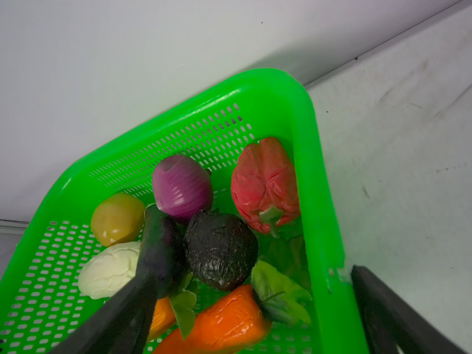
Would shifting the purple onion a little to the left in the picture bring it closer to the red pepper at (263,183) there? Answer in JSON.

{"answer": "no"}

From the camera, which is not to the left of the other, the potato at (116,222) or the red pepper at (263,183)? Answer in JSON.

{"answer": "the red pepper"}

If pixel size alone were used to judge real size, would that method overestimate or underestimate the red pepper at (263,183) relative to the potato? Answer in JSON.

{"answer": "overestimate"}

Hit the potato from its left side, as seen in the image: would it move toward the picture's middle? Answer in JSON.

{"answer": "yes"}

